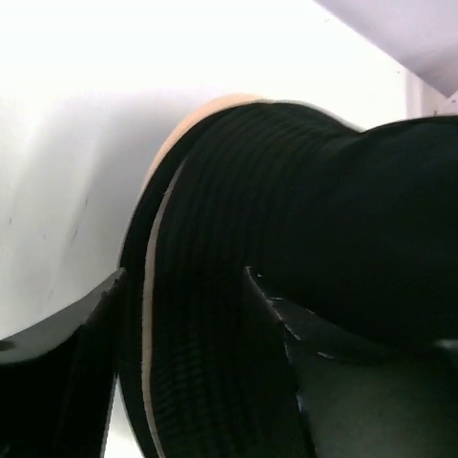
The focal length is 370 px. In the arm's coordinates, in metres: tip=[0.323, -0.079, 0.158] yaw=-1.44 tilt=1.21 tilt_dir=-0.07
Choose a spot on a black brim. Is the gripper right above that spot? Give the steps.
Black brim: at (185, 382)
Spot straight below the gripper: (158, 279)
Error right in the image ~ 0.009 m
Error up in the image ~ -0.042 m
Image right, in the arm's axes = (cos(yaw), sin(yaw)) = (cos(-1.44), sin(-1.44)) = (0.130, -0.991)
Image up, in the arm's axes = (-sin(yaw), cos(yaw)) = (0.991, 0.130)
Move = error right * image right + error up * image up = 0.009 * (0.130, -0.991) + (-0.042) * (0.991, 0.130) = (-0.040, -0.014) m
Goal = tip + move = (0.323, -0.079) + (-0.040, -0.014) = (0.283, -0.093) m
Distance to move = sqrt((-0.040)**2 + (-0.014)**2) = 0.042 m
Lined up (within 0.02 m)? 0.042 >= 0.02, so no
